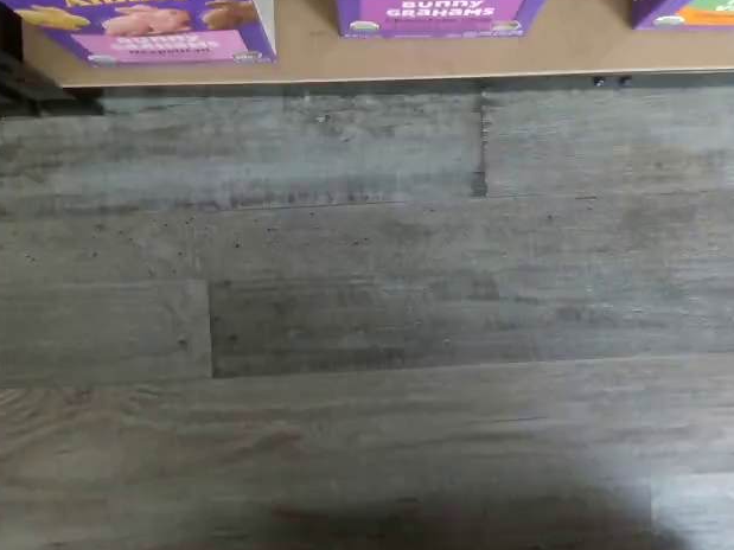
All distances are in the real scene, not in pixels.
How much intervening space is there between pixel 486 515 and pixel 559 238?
242 mm

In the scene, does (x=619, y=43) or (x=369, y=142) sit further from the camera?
(x=369, y=142)

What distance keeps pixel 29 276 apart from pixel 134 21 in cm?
27.6

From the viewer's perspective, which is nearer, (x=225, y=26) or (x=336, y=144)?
(x=225, y=26)

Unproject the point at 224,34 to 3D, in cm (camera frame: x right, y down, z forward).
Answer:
(-9.2, -15.5, 46.8)

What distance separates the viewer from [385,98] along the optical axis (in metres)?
0.613

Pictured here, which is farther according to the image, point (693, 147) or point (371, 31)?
point (693, 147)

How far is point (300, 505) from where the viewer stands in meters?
0.604

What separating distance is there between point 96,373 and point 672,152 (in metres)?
0.523

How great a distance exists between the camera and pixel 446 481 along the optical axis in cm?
60.2

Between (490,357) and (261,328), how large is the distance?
0.644 feet

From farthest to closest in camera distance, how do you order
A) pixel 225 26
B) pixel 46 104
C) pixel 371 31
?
pixel 46 104
pixel 371 31
pixel 225 26

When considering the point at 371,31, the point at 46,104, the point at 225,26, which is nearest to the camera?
the point at 225,26

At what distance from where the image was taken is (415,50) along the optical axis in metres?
0.543

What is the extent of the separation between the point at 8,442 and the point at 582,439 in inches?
19.10

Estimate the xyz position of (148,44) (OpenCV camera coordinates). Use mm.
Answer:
(-144, -152, 482)

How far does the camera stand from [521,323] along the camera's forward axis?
1.985 feet

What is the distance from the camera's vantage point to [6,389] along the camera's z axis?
2.005 ft

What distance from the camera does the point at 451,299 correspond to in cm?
60.6

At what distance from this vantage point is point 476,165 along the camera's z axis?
61.0cm

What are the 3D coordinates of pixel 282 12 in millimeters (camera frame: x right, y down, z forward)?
(-63, -196, 543)

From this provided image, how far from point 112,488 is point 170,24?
1.258ft

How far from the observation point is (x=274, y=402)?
1.990ft
